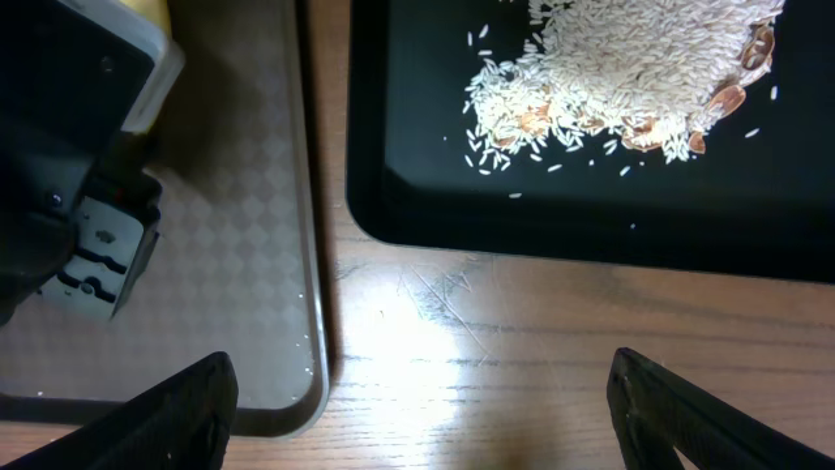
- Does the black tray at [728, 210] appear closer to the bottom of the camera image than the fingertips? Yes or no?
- no
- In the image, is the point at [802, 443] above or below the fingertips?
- below
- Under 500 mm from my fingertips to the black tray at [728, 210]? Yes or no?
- yes
